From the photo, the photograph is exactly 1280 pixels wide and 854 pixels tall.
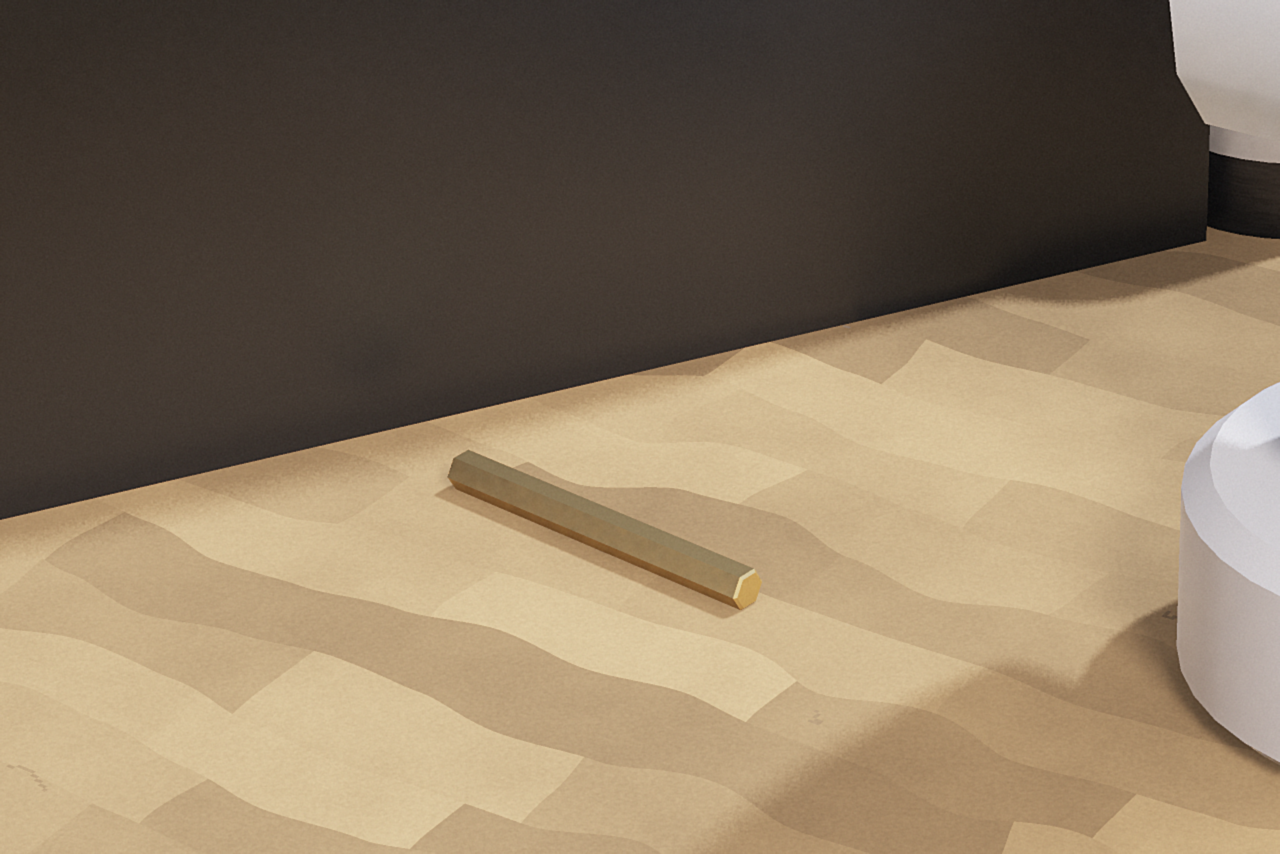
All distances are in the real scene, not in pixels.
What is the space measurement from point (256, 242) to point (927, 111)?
120mm

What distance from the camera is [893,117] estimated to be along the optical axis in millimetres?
732

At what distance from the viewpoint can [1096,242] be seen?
761 millimetres

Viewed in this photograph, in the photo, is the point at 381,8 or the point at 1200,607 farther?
the point at 381,8

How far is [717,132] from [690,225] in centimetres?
1.7

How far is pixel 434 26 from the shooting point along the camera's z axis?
690mm

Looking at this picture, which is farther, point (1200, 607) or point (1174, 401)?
point (1174, 401)

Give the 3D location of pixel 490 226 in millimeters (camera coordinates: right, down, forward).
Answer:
(-25, -33, 710)

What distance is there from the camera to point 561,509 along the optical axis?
684mm

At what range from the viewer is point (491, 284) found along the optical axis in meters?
0.71

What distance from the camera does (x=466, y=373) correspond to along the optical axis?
2.364 ft

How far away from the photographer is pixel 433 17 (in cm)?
68.9

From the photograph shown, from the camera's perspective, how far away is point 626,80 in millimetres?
708

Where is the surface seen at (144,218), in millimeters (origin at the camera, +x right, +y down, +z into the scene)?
(-78, -33, 684)

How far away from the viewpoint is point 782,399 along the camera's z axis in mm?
724

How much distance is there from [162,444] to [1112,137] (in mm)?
175

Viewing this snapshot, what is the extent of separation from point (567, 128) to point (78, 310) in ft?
0.28

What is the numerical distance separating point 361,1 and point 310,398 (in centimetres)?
6.9

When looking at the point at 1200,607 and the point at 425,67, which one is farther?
the point at 425,67

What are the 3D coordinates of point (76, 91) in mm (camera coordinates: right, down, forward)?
(-87, -52, 670)

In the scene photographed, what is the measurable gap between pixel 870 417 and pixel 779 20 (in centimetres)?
6.7
